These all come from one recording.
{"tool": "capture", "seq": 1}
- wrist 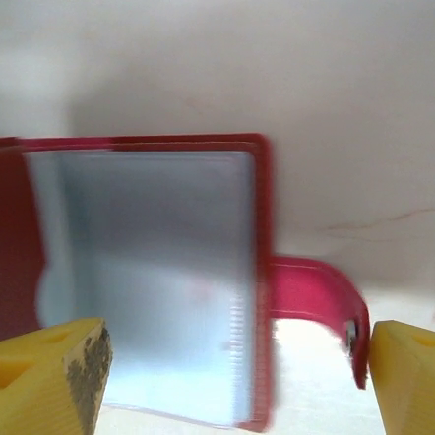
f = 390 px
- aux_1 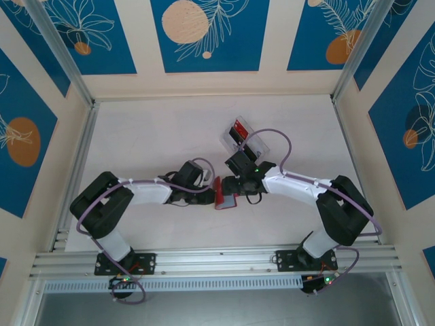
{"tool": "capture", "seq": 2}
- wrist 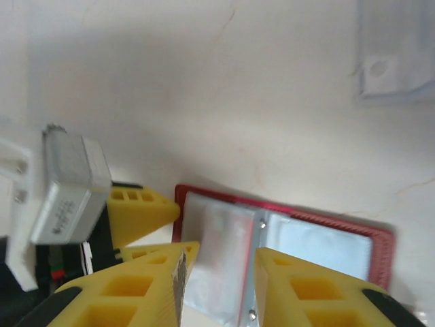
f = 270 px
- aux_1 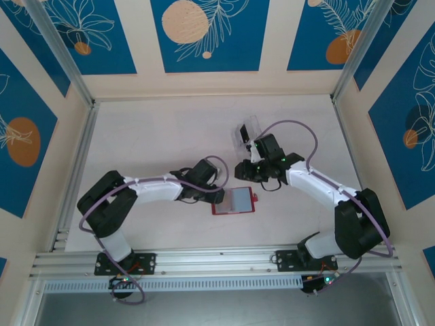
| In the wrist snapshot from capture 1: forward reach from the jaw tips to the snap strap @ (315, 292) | 0.03 m |
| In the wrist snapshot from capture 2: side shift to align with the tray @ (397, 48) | 0.09 m right |
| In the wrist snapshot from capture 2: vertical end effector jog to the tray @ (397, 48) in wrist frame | 0.06 m up |
